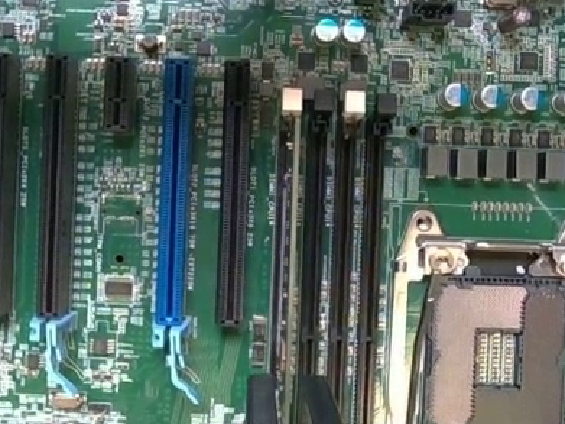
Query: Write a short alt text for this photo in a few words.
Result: Gripper working over a computer motherboard
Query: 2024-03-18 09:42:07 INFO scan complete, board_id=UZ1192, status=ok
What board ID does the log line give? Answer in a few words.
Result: UZ1192
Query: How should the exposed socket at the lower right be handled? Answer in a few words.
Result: Avoid touching its delicate contacts
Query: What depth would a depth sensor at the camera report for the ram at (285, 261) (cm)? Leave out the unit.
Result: 20.2
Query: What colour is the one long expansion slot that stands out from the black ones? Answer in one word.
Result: Blue
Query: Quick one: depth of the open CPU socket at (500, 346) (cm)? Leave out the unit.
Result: 20.9
